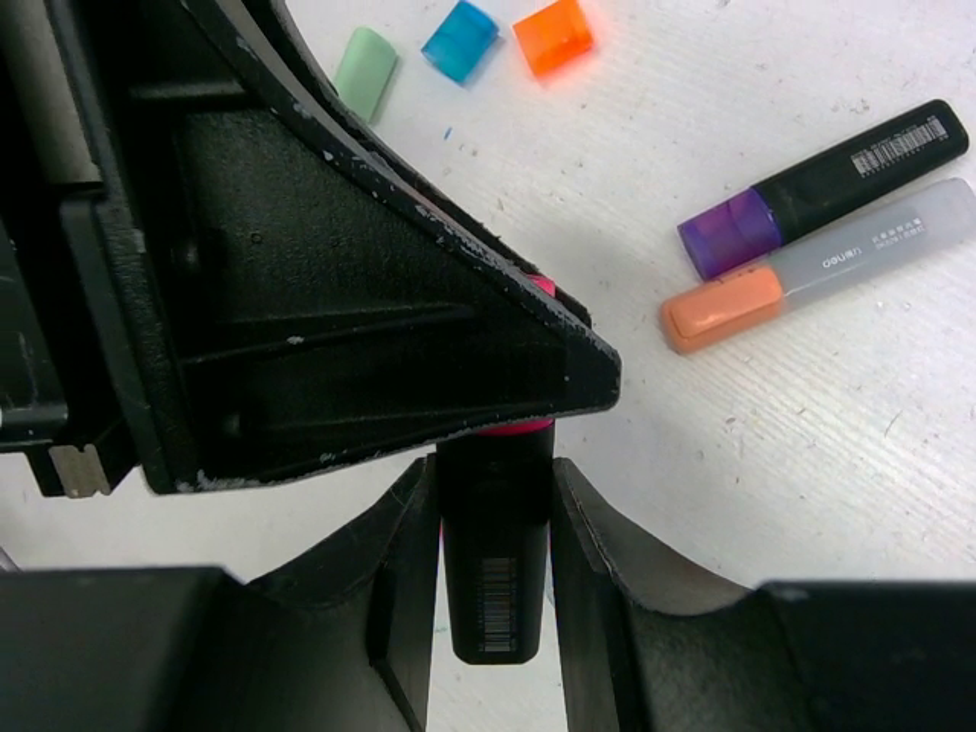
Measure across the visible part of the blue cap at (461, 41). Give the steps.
Actual size ≈ 2.4 cm
Opposite edges: (440, 26), (482, 57)
Size in pixels = √((482 - 440)² + (57 - 26)²) = 52 px
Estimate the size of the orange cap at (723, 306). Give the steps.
Actual size ≈ 4.6 cm
Opposite edges: (664, 332), (780, 283)
Size in pixels = √((780 - 664)² + (332 - 283)²) = 126 px
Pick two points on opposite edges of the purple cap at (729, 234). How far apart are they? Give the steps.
Actual size ≈ 2.5 cm
Opposite edges: (716, 207), (744, 263)
Size in pixels = √((744 - 716)² + (263 - 207)²) = 63 px
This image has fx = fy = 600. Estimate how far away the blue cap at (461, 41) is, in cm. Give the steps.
Depth = focal length × actual size / size in pixels = 600 × 2.4 / 52 = 27.7 cm
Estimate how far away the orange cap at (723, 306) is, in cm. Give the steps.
Depth = focal length × actual size / size in pixels = 600 × 4.6 / 126 = 21.9 cm
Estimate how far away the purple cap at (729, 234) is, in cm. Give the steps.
Depth = focal length × actual size / size in pixels = 600 × 2.5 / 63 = 23.8 cm
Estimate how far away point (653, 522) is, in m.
0.250
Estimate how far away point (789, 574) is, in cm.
23.3
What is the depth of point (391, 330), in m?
0.104
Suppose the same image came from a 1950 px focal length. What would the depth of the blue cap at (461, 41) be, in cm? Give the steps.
Depth = focal length × actual size / size in pixels = 1950 × 2.4 / 52 = 90.0 cm
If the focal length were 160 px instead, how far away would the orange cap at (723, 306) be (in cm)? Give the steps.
Depth = focal length × actual size / size in pixels = 160 × 4.6 / 126 = 5.8 cm
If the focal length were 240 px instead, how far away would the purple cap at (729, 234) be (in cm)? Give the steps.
Depth = focal length × actual size / size in pixels = 240 × 2.5 / 63 = 9.5 cm
